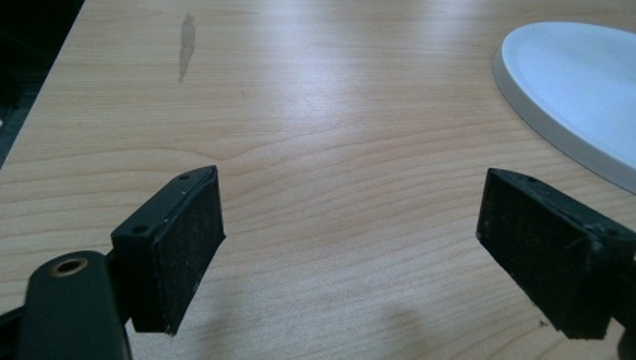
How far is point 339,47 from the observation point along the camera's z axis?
235 mm

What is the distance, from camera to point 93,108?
16.8 cm

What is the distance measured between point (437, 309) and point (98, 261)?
10.7cm

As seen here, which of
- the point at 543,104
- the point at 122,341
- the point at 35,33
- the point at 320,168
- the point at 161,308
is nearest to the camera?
the point at 122,341

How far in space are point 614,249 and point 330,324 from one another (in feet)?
0.263

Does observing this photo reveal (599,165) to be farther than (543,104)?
No

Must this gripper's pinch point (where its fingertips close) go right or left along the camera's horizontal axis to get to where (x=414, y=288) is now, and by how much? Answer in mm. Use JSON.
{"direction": "right", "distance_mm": 27}

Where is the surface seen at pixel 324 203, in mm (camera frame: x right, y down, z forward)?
(3, 10, 143)

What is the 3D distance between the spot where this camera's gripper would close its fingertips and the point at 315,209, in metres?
0.030

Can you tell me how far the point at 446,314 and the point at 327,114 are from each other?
0.381ft

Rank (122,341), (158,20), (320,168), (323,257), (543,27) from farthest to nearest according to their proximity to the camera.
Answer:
1. (543,27)
2. (158,20)
3. (320,168)
4. (323,257)
5. (122,341)

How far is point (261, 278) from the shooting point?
119 mm

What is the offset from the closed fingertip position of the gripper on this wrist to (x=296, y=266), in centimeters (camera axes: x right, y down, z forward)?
(-1.8, 2.5, 1.0)

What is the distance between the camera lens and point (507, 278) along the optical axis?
0.129 metres

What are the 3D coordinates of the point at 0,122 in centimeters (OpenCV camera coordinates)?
(-98.9, -18.1, 100.9)

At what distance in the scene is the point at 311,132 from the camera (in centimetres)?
17.3

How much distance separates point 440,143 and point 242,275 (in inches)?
4.91

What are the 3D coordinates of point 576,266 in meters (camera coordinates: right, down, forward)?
(0.053, 0.018, 0.066)

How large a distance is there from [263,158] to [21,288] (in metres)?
0.098

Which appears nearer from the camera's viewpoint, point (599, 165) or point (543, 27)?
point (599, 165)

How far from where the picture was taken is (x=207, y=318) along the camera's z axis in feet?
0.355

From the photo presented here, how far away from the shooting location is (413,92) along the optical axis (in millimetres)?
208

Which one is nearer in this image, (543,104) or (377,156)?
(377,156)

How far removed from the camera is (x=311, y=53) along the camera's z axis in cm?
22.6

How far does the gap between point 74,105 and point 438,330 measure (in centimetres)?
19.9

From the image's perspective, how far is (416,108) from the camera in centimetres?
19.7

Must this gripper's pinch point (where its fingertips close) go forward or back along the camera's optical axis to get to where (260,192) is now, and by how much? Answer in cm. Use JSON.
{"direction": "forward", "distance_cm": 3.0}
